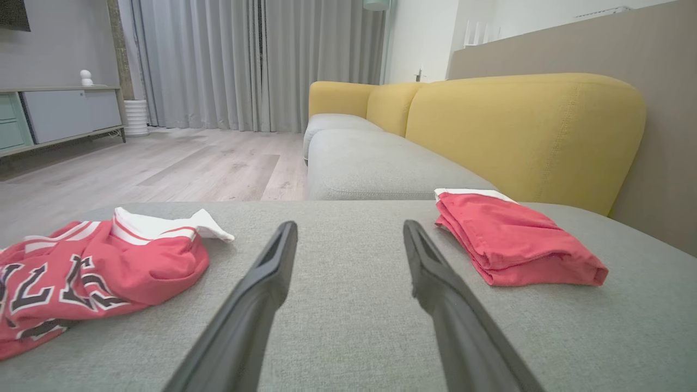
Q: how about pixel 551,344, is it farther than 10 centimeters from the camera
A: Yes.
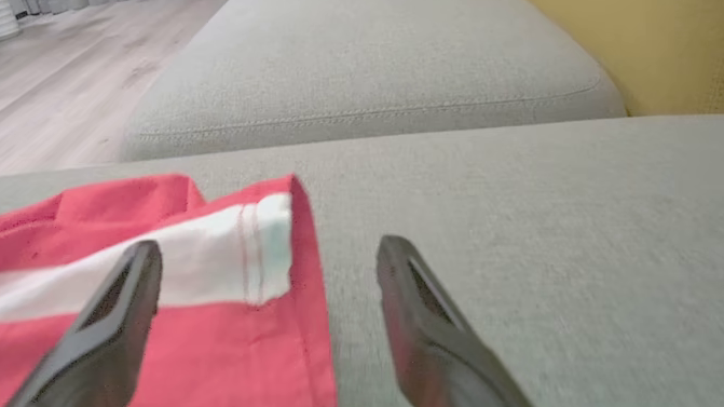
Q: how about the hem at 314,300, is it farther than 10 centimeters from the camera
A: Yes.
